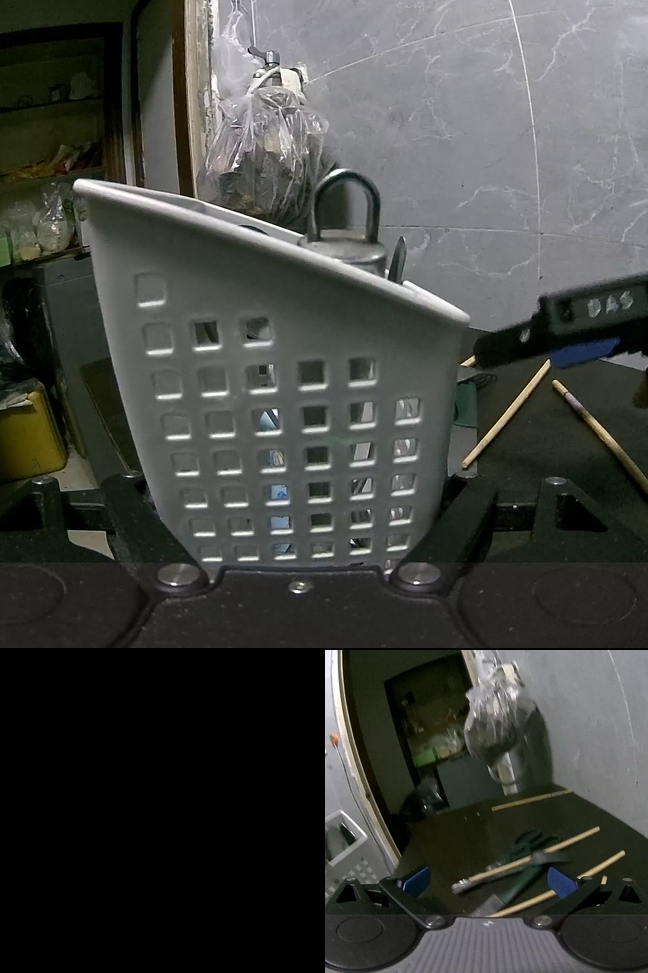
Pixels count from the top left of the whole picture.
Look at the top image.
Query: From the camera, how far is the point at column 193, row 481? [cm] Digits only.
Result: 9.3
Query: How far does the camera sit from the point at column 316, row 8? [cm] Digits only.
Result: 64.0
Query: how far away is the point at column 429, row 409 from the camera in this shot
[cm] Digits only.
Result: 9.2
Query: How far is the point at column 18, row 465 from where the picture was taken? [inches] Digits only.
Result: 48.6
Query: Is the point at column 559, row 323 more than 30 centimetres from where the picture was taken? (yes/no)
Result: no
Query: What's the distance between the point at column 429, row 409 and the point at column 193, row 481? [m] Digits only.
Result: 0.060
